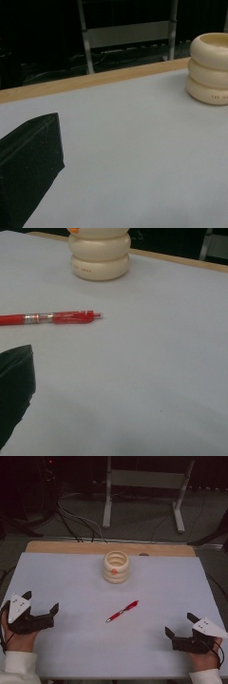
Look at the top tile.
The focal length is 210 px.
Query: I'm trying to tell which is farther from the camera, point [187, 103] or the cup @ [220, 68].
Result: Point [187, 103]
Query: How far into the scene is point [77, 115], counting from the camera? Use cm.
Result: 36.2 centimetres
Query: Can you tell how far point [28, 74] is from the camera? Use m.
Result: 2.006 metres
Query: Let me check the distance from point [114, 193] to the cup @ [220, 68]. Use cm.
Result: 23.6 centimetres
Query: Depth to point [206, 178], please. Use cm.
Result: 23.6 centimetres
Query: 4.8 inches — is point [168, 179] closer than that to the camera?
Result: Nope
